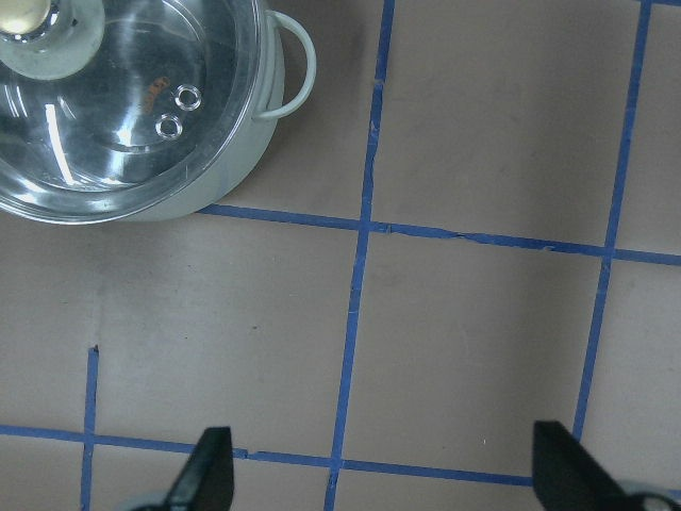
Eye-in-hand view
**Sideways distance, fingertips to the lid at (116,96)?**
17.2 cm to the left

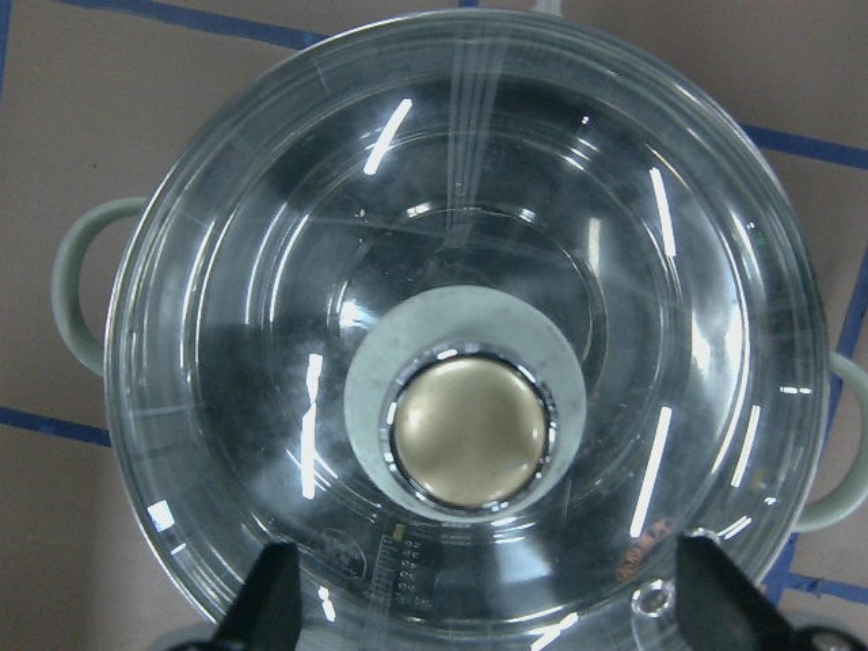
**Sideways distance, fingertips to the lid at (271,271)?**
7.5 cm to the left

